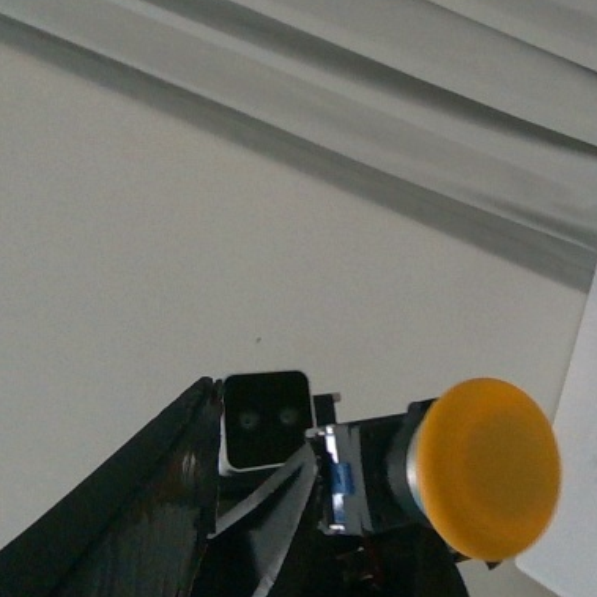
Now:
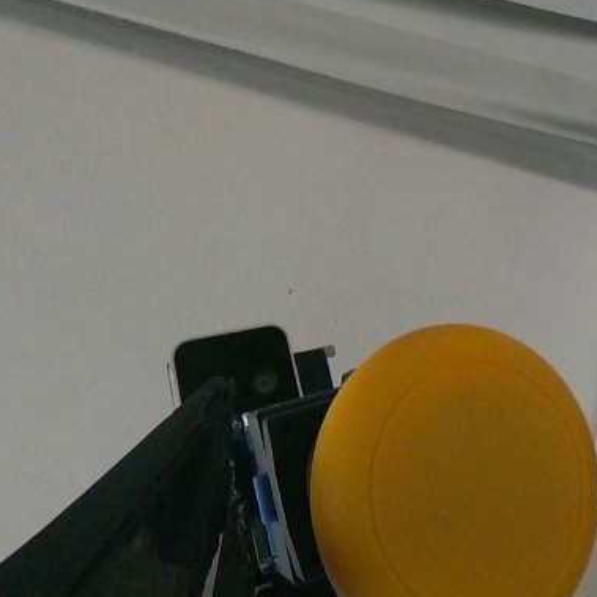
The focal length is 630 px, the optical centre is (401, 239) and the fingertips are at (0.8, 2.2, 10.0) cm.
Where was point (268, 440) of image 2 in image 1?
[357, 440]
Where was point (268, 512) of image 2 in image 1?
[347, 489]
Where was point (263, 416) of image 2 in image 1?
[353, 425]
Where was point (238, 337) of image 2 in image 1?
[269, 377]
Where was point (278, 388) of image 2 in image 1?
[297, 421]
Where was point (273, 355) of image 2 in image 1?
[296, 395]
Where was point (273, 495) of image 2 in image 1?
[353, 477]
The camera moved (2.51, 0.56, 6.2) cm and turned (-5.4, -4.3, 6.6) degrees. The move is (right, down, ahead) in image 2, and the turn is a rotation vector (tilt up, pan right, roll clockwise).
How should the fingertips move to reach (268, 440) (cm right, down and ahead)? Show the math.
In image 1: (357, 440)
Lens distortion: small
With the camera's turn undone = (357, 440) rotated by (5.4, 4.3, -6.6) degrees = (424, 377)
Disparity in x = 424 - 268 = 156 px
Pixels from centre = 424 - 401 = 23 px
Depth = (focal length * move right - pixels from centre * move ahead) / disparity = (630 * 2.51 - 23 * 6.2) / 156 = (1581.3 - 142.6) / 156 = 1438.7 / 156 = 9.2 cm
Right of the camera = (x - centre x) * depth / focal length = (268 - 401) * 9.2 / 630 = -1.9 cm
Down from the camera = (y - centre y) * depth / focal length = (440 - 239) * 9.2 / 630 = 2.9 cm
Offset = (right, down, depth) - fingertips = (-1.9, 2.9, 9.2) - (0.8, 2.2, 10.0) = (-2.7, 0.7, -0.8) cm
Between the fingers? maybe
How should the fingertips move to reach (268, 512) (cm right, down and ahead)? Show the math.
In image 1: (347, 489)
Lens distortion: small
With the camera's turn undone = (347, 489) rotated by (5.4, 4.3, -6.6) degrees = (420, 424)
Disparity in x = 420 - 268 = 152 px
Pixels from centre = 420 - 401 = 19 px
Depth = (focal length * move right - pixels from centre * move ahead) / disparity = (630 * 2.51 - 19 * 6.2) / 152 = (1581.3 - 117.8) / 152 = 1463.5 / 152 = 9.6 cm
Right of the camera = (x - centre x) * depth / focal length = (268 - 401) * 9.6 / 630 = -2.0 cm
Down from the camera = (y - centre y) * depth / focal length = (512 - 239) * 9.6 / 630 = 4.2 cm
Offset = (right, down, depth) - fingertips = (-2.0, 4.2, 9.6) - (0.8, 2.2, 10.0) = (-2.8, 2.0, -0.4) cm
Between the fingers? maybe
